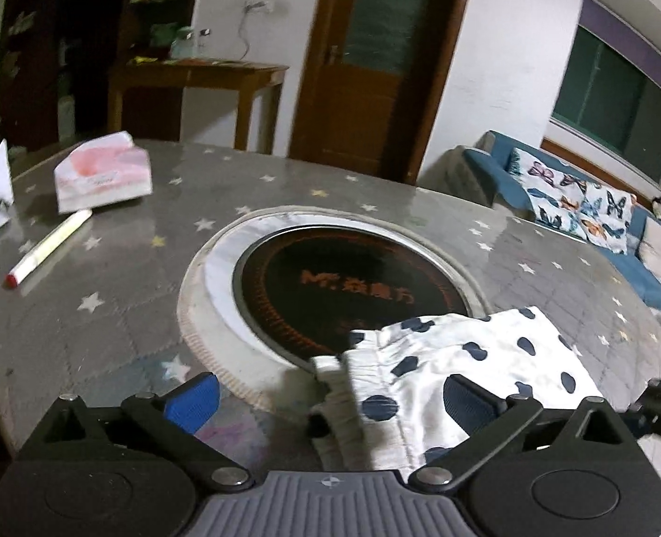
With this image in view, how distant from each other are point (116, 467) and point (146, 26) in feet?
9.587

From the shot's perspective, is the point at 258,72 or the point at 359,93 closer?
the point at 258,72

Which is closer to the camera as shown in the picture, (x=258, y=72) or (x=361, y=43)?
(x=258, y=72)

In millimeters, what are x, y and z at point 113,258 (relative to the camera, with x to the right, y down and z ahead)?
(-212, -13, 295)

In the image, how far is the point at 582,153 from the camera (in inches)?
88.61

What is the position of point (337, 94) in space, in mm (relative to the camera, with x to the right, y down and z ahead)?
(44, -1203, 2205)

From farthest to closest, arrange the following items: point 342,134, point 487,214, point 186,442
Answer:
point 342,134, point 487,214, point 186,442

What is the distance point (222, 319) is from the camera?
0.872 ft

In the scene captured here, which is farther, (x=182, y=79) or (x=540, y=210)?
(x=540, y=210)

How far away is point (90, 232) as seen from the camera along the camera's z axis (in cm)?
32.0

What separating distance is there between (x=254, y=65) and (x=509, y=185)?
4.337ft

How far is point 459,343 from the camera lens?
23.3 cm

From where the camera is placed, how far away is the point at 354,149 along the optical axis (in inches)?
94.99

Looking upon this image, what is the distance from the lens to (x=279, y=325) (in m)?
0.277

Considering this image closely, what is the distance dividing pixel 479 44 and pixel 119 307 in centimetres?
232.6

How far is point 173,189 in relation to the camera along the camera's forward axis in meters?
0.436

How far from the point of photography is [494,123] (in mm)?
1980

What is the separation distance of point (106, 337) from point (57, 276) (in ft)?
0.352

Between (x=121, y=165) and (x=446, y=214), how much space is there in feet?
1.573

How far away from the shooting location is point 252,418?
19.7 centimetres

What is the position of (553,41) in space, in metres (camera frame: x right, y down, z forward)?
(1.444, -1.525, 1.576)

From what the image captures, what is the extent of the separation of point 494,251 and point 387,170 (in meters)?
2.130

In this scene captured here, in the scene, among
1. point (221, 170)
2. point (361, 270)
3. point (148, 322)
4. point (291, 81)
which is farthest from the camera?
point (291, 81)
